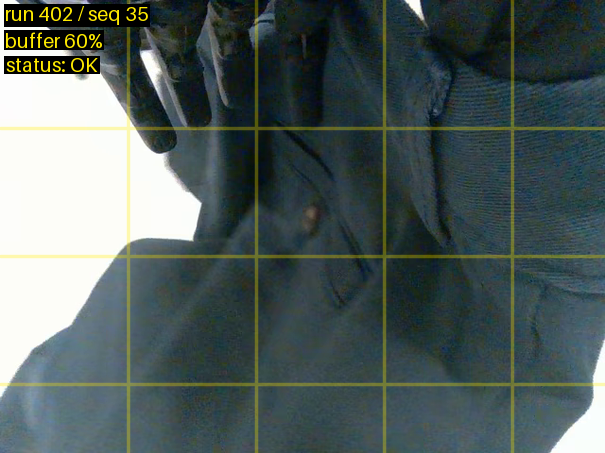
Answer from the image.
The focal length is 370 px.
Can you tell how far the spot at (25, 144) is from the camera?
It's 61.6cm away.

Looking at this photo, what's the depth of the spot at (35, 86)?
I'd estimate 61.7cm.

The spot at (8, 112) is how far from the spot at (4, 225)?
I get 18.4cm.

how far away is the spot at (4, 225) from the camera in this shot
Approximately 60.8cm.

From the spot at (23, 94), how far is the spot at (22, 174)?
roughly 13.0cm

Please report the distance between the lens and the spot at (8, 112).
59.5cm.

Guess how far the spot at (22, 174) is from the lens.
I'd estimate 61.8cm.

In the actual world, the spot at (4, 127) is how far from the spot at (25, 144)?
Roughly 3.5cm in a straight line.

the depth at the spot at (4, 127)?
59.4cm or so.

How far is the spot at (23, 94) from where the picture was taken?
Somewhere near 60.7cm.

